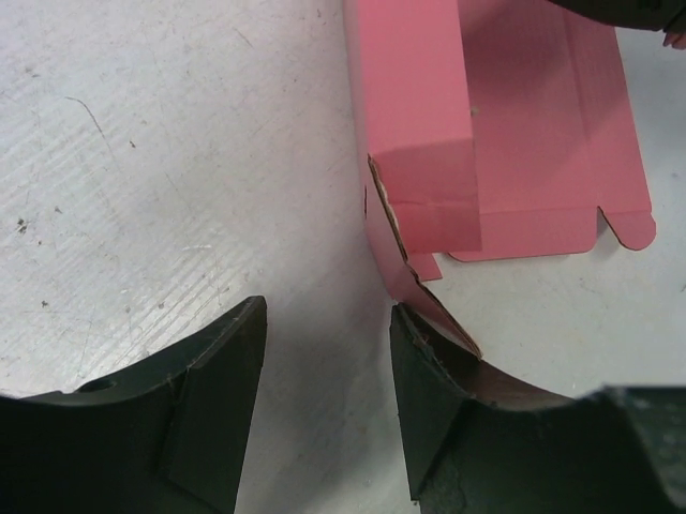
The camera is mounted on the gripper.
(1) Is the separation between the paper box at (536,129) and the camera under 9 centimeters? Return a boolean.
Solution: false
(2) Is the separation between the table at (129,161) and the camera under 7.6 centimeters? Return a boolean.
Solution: false
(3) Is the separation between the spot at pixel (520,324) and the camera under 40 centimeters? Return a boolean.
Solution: true
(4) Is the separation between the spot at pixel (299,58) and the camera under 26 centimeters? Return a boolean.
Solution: true
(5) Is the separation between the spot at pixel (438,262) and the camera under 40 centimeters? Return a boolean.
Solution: true
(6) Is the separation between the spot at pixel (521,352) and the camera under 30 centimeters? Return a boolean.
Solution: true
